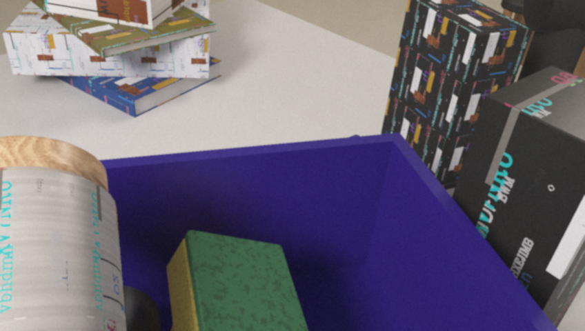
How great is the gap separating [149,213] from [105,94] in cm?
30.5

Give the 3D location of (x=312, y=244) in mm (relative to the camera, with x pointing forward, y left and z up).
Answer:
(389, -15, -58)

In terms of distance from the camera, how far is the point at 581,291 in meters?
0.417

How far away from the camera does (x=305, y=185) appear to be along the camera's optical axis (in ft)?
1.158

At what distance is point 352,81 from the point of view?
2.255 ft

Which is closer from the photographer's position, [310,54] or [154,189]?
[154,189]

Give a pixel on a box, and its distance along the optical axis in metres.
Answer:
(449,77), 0.447 metres

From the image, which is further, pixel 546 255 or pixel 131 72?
pixel 131 72

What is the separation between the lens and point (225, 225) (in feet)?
1.164

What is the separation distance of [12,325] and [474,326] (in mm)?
220

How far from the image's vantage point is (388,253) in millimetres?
375

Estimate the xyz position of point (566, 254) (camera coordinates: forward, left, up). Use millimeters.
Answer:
(280, -146, -47)

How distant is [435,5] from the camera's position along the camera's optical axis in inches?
18.18

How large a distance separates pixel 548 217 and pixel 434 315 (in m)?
0.090

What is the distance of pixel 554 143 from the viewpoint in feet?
0.867

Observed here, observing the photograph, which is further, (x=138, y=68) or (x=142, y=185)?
(x=138, y=68)

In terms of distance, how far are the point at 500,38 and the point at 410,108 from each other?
0.109 m

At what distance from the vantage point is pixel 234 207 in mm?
348
